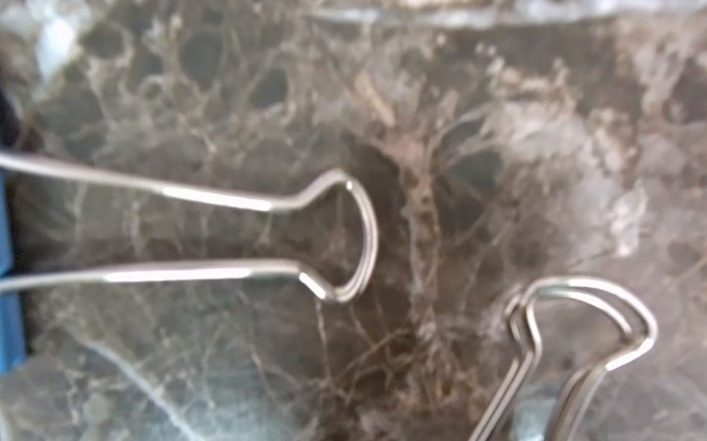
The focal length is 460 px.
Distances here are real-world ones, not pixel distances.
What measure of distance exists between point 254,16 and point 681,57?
0.241 feet

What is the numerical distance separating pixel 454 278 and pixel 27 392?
8.6 cm

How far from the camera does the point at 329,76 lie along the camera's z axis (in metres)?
0.085

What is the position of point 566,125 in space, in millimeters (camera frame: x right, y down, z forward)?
(38, -15, 82)

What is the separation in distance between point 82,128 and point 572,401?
102 mm

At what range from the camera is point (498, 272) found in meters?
0.085

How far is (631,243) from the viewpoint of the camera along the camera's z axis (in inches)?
3.23

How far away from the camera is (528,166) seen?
8.3cm

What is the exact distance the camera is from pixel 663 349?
0.271 ft

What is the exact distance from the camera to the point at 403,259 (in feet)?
0.282

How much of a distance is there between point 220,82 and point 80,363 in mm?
57

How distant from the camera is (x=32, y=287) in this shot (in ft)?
0.304

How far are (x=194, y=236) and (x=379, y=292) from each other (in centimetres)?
3.5

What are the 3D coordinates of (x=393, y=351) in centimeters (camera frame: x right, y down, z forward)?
(0.8, 2.4, 8.7)

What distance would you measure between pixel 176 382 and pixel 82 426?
0.021 metres

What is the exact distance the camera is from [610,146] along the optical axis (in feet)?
0.267

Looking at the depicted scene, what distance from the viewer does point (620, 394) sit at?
0.084 meters

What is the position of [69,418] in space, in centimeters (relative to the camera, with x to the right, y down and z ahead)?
(-5.6, 3.7, 9.4)
